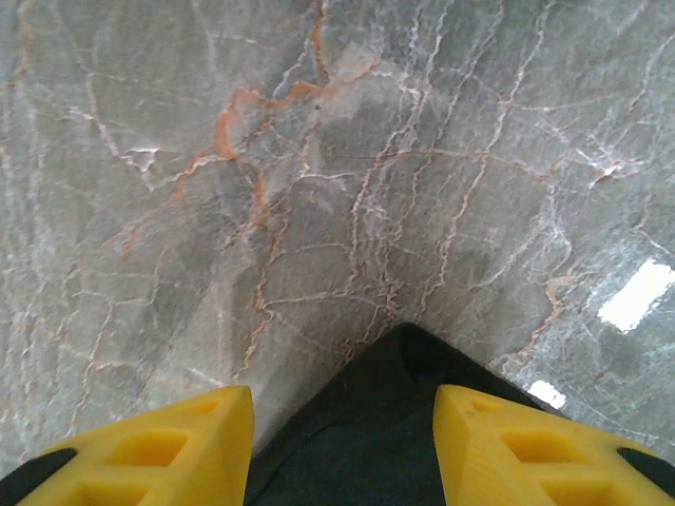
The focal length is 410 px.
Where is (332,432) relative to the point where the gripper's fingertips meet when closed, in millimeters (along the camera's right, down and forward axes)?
(-3, 11, 10)

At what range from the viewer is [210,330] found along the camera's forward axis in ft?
0.34

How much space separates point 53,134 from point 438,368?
10.7cm

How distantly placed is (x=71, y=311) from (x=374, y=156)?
0.09 meters

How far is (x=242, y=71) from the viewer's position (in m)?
0.09

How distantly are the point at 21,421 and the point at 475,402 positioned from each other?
0.402 ft

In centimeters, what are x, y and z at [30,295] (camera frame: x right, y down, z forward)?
(-8.1, 1.2, 10.6)

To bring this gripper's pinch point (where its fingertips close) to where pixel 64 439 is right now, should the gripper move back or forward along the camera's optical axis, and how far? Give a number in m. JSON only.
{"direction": "forward", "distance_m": 0.022}

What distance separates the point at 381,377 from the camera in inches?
3.94

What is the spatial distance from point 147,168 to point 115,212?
0.55 inches

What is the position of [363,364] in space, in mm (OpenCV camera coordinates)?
(5, 28, 101)

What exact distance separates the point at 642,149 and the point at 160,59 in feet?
0.35

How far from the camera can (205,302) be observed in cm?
10.2

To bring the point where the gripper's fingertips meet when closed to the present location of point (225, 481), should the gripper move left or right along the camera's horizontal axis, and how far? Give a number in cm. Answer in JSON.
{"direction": "left", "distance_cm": 2.1}

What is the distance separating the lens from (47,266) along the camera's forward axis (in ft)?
0.34

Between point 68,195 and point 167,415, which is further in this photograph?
point 68,195

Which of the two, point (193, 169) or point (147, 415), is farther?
point (193, 169)

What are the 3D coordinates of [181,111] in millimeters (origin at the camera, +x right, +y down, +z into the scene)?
(-36, -31, 92)

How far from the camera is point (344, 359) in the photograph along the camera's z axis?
102mm

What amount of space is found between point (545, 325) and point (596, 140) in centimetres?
4.2

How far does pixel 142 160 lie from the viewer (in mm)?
95

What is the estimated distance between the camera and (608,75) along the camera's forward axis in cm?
8.3

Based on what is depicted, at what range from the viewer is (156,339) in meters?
0.11

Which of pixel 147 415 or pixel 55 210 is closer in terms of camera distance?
pixel 147 415

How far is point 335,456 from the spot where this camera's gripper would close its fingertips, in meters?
0.02
